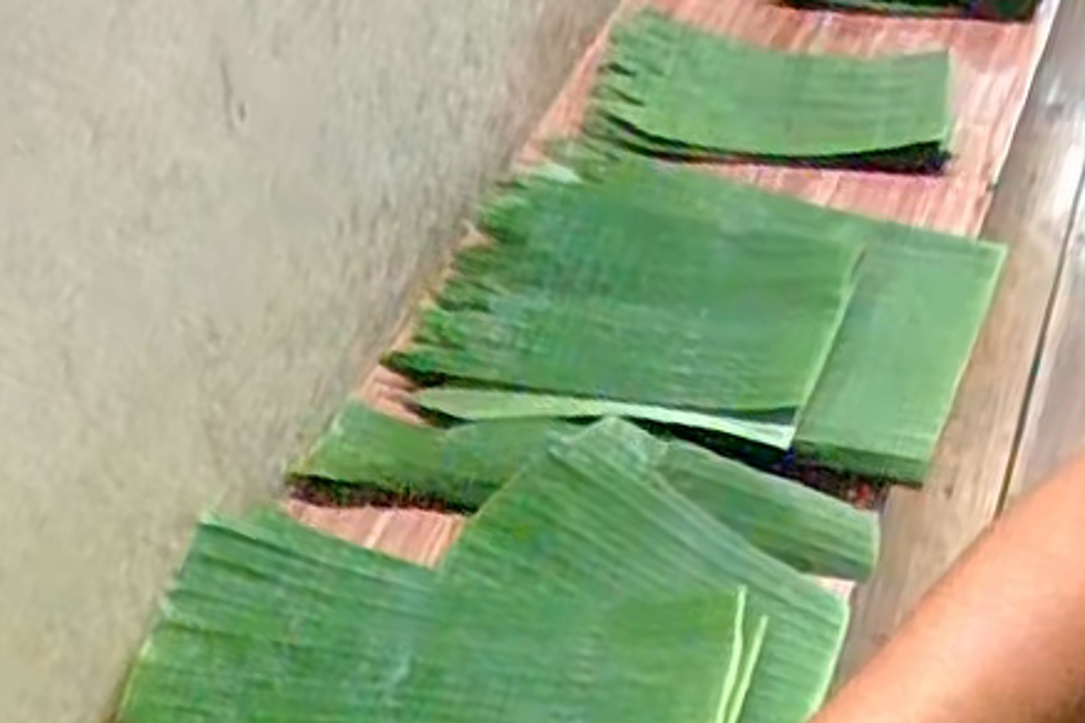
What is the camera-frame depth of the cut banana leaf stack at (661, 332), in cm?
85.7
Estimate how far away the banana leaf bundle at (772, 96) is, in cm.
98.6
